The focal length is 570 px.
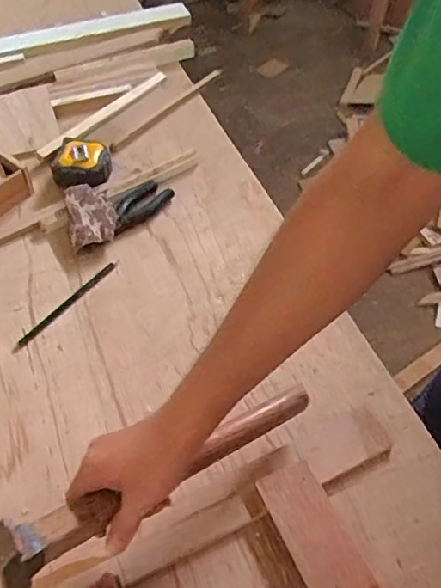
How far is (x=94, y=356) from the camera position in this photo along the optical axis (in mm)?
636

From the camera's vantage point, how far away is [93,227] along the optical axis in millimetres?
728

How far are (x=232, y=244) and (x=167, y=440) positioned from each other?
391mm

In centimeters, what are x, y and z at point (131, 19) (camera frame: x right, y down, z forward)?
(-16.5, -50.0, 103.1)

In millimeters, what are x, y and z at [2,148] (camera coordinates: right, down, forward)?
(-342, -227, 863)

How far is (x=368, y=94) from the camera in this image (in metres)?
2.194

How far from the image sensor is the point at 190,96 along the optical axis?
37.31 inches

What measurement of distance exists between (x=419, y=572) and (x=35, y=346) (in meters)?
0.449

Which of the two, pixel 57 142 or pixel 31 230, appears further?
pixel 57 142

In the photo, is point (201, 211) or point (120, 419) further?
point (201, 211)

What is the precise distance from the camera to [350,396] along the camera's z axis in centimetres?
60.6

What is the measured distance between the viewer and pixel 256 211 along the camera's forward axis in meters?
0.794

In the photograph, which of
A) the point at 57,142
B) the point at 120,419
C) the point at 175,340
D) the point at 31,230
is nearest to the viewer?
the point at 120,419

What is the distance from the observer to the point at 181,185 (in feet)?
2.658

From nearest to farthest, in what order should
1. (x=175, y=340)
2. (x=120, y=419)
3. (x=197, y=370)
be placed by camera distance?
1. (x=197, y=370)
2. (x=120, y=419)
3. (x=175, y=340)

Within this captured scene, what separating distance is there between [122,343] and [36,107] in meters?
0.462

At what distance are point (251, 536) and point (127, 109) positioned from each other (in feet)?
2.195

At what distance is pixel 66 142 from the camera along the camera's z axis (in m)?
0.820

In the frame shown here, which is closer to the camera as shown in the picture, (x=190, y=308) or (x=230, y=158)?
(x=190, y=308)

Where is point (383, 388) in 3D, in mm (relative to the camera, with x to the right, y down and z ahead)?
(172, 101, 615)

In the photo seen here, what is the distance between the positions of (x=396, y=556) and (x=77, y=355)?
380 millimetres

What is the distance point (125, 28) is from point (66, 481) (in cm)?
81.0

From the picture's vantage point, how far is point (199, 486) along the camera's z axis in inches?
21.10
